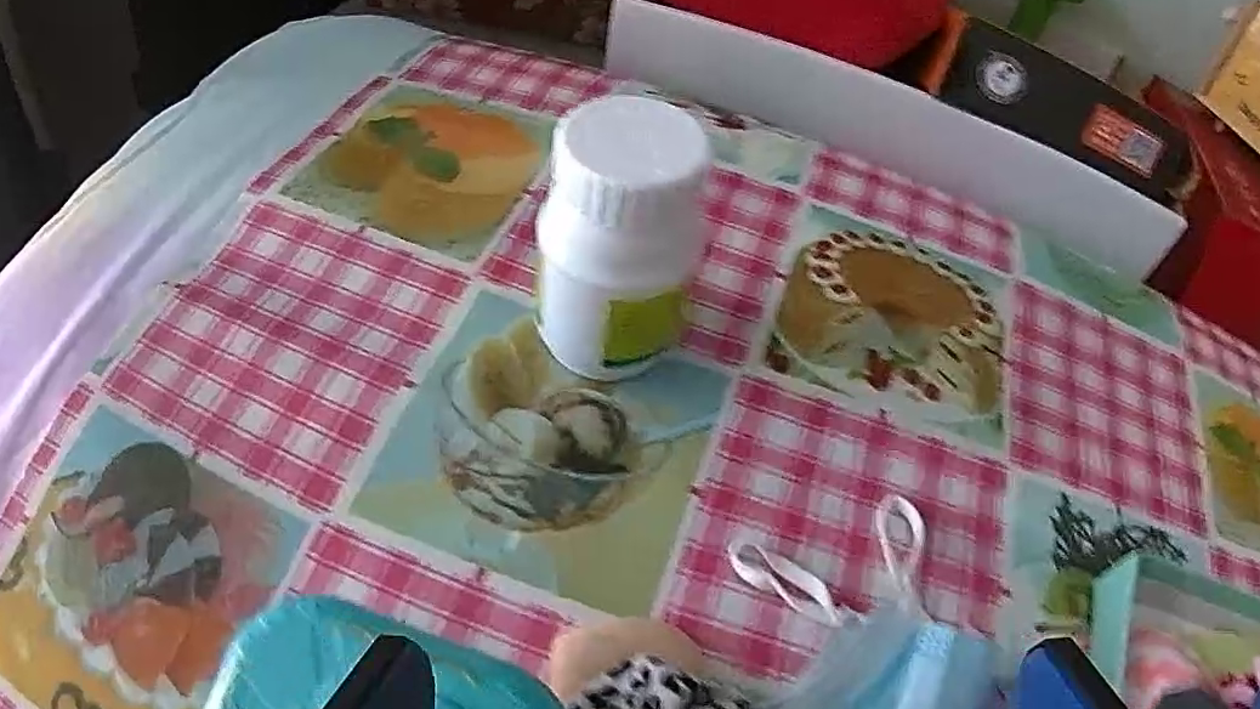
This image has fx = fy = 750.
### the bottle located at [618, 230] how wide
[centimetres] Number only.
5.7

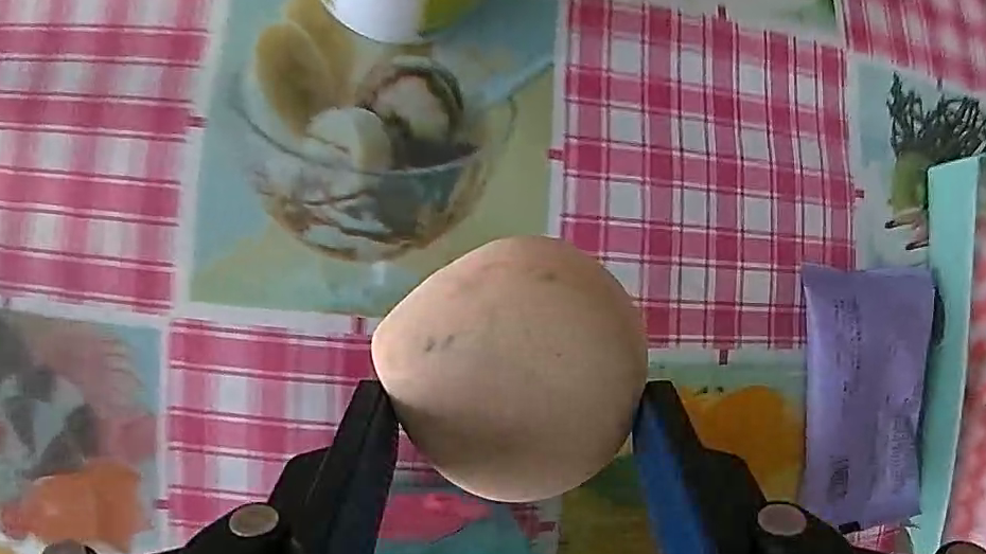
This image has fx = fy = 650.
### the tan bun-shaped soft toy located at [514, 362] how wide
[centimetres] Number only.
4.5

